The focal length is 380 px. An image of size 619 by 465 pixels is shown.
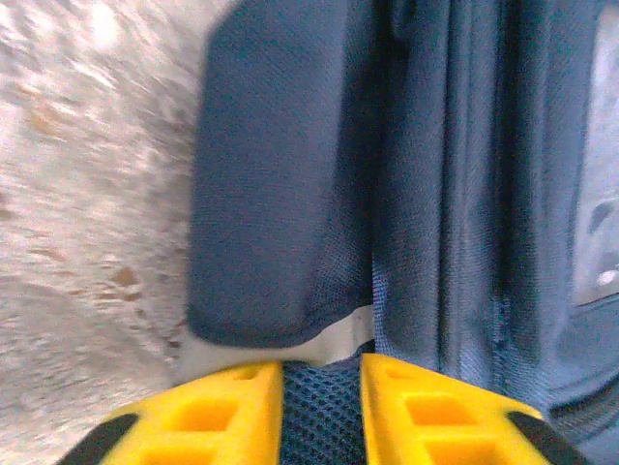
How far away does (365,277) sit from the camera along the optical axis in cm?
11.9

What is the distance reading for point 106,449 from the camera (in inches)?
2.15

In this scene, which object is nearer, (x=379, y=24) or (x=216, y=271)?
(x=216, y=271)

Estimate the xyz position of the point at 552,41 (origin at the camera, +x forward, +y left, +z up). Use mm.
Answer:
(126, -80, 64)

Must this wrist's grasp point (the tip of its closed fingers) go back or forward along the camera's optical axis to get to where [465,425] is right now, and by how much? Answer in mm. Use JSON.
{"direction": "back", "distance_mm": 34}

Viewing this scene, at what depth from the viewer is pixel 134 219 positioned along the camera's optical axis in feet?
0.314

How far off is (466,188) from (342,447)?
81 millimetres

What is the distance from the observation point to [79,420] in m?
0.092

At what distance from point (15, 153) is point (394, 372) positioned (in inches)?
3.64

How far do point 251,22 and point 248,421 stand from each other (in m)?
0.083

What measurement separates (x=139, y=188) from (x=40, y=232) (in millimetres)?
23

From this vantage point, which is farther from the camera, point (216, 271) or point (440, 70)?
point (440, 70)

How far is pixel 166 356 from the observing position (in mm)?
104

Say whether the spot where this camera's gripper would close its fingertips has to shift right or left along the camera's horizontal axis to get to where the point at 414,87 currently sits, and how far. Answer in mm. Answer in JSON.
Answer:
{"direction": "right", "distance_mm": 28}

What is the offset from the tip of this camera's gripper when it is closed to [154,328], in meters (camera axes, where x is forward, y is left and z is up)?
(0.008, 0.044, 0.009)

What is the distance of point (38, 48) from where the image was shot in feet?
0.263

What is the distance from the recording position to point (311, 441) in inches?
3.42

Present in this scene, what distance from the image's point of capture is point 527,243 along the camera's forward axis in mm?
135

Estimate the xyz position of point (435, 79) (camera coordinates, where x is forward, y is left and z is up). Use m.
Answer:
(0.109, -0.035, 0.044)

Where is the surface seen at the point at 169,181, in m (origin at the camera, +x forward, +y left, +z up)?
(0.100, 0.038, 0.014)

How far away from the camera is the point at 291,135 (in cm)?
8.9

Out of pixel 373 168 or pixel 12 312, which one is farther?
pixel 373 168

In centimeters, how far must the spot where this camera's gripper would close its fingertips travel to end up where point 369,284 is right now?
3.7

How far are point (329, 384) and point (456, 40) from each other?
103mm

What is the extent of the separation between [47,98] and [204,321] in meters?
0.060
